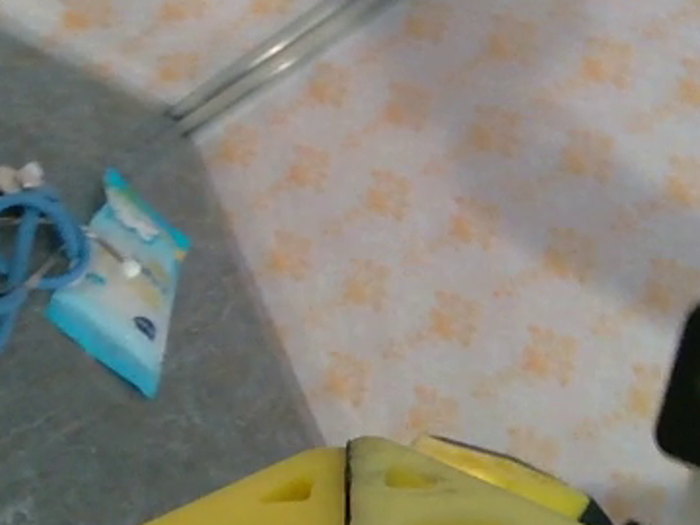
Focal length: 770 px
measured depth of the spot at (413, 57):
0.786 m
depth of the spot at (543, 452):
0.693 m
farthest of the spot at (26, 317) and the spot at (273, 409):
the spot at (273, 409)
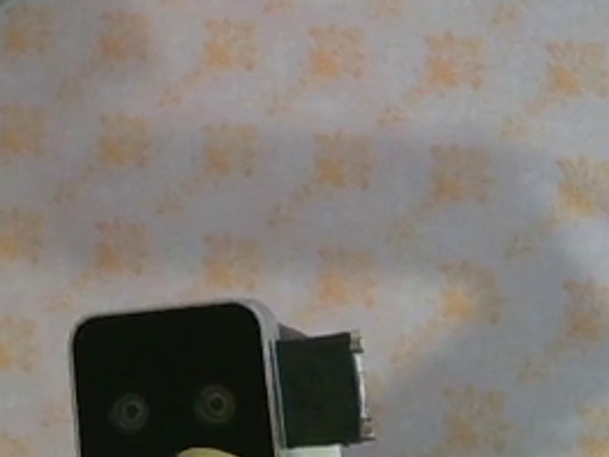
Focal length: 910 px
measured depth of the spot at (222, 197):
0.753 m
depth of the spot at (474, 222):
0.731 m
